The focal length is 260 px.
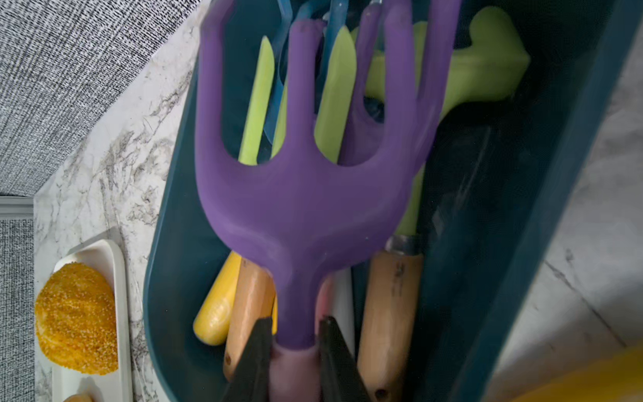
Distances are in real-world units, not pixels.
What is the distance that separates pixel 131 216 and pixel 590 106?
375 mm

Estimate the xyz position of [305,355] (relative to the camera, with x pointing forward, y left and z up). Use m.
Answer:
(0.067, 0.005, -0.036)

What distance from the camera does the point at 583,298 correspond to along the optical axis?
0.12 m

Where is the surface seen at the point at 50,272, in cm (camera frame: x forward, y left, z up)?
(42.3, 49.1, -12.1)

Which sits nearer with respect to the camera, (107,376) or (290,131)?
(290,131)

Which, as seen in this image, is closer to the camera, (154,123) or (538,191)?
(538,191)

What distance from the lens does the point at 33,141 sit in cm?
35.5

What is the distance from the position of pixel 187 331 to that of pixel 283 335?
129 mm

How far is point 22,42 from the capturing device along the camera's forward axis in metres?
0.23

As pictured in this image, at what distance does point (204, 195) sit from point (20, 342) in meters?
0.74

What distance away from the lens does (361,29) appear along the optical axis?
108 millimetres

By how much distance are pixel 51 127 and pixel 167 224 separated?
38.0cm

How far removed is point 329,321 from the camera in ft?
0.24

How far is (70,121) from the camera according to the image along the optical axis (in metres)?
0.34

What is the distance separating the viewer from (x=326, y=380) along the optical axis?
64 millimetres

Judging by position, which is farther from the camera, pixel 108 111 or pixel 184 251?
pixel 108 111

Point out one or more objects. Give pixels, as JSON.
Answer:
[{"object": "purple rake", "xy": [306, 204]}]

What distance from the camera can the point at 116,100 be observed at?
1.073 ft
